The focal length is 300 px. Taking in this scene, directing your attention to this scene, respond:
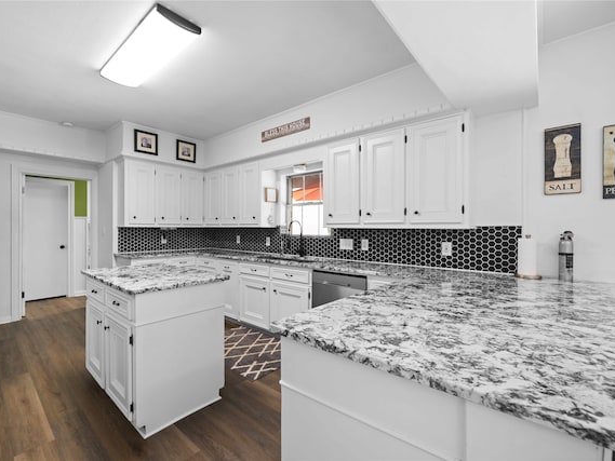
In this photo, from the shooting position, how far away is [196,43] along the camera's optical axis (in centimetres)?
237

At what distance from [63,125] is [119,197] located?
123 centimetres

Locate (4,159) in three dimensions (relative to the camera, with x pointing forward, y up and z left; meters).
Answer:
(3.96, 0.97, 4.14)

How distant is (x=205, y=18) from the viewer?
2096 mm

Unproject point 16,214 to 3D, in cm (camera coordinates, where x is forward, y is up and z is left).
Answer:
(407, 23, 409)

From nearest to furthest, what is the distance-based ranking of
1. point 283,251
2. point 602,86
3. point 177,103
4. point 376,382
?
point 376,382, point 602,86, point 177,103, point 283,251

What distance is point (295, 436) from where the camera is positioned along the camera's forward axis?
3.39ft

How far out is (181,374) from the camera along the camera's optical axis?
2011mm

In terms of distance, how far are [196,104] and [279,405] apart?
3342 millimetres

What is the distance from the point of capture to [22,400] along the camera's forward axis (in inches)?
86.2

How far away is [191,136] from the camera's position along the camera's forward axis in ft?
16.0

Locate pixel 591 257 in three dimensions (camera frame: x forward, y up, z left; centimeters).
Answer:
(222, -20, -206)

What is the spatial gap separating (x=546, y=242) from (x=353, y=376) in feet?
7.65

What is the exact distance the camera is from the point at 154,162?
14.8 ft

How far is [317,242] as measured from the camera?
13.0ft

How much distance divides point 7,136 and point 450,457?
5.48 meters

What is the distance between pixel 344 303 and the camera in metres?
1.39

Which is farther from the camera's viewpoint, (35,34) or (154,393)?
(35,34)

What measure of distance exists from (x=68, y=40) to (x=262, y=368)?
10.4 ft

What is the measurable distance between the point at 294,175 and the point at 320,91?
131 cm

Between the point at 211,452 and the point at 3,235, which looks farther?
the point at 3,235

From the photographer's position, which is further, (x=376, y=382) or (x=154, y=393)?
(x=154, y=393)

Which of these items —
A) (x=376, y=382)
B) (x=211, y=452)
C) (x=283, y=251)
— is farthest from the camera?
(x=283, y=251)
